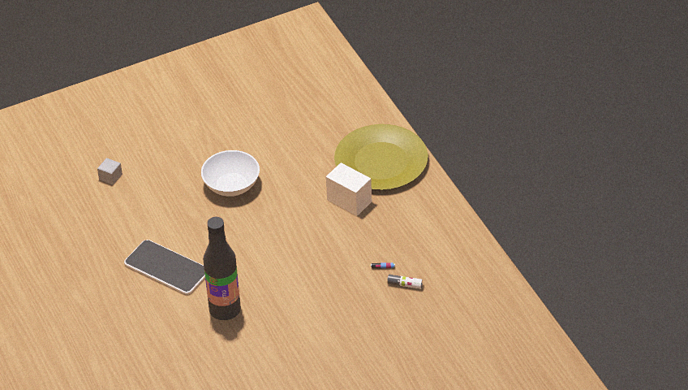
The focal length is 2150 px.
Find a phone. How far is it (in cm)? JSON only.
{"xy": [166, 266], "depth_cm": 410.1}
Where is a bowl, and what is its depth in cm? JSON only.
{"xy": [230, 172], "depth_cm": 427.9}
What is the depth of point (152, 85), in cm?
447.5
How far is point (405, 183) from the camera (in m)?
4.226
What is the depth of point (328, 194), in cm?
420.8
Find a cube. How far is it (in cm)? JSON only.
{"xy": [109, 171], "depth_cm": 425.1}
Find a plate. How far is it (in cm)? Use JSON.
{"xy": [383, 154], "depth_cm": 430.1}
